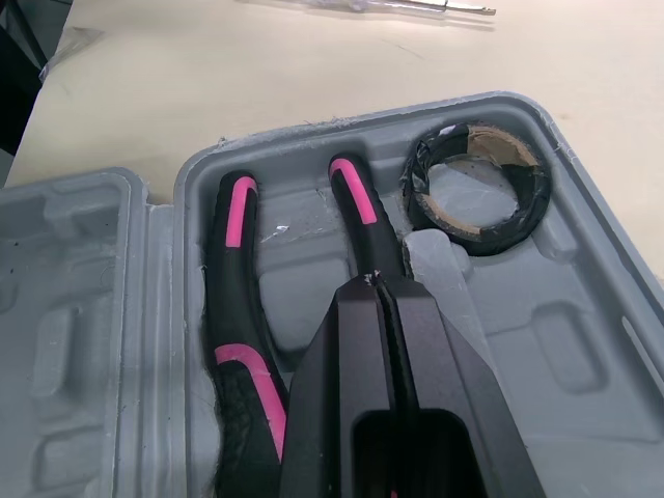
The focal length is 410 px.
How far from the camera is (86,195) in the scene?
0.418ft

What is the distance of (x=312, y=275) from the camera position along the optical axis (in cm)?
12.2

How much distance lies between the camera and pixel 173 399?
101 millimetres

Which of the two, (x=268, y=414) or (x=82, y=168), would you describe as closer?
(x=268, y=414)

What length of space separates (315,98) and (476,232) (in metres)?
0.091

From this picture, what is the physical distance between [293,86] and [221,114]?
33 millimetres

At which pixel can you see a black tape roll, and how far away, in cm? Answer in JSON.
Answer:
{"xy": [474, 191], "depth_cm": 13.0}

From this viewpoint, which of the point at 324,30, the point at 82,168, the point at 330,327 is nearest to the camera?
the point at 330,327

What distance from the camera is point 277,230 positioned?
0.424 feet

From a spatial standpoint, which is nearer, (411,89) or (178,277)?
(178,277)

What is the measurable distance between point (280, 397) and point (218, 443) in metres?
0.018

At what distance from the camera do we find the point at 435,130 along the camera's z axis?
0.432 ft

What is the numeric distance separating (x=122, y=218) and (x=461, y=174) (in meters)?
0.107

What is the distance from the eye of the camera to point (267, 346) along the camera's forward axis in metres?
0.106

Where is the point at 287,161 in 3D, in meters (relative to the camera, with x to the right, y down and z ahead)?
(-0.015, -0.029, 0.133)

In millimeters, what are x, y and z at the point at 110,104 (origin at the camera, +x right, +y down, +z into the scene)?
(-98, -64, 176)

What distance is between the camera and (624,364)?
101 millimetres

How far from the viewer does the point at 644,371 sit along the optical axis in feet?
0.322
